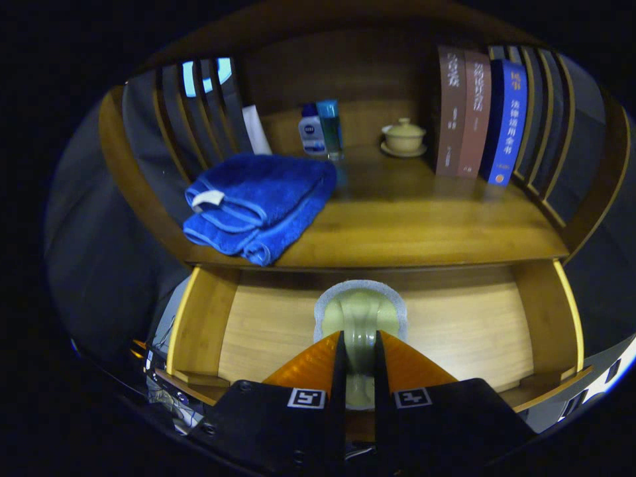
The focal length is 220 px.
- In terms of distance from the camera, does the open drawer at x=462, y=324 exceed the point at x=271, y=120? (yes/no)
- No.
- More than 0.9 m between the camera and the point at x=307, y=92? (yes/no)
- No.
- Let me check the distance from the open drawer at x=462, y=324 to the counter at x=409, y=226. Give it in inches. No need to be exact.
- I get 7 in.
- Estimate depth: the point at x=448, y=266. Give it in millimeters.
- That's 184 mm.
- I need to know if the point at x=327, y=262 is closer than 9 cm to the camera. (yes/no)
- No.
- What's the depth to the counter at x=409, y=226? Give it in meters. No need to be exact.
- 0.23 m.
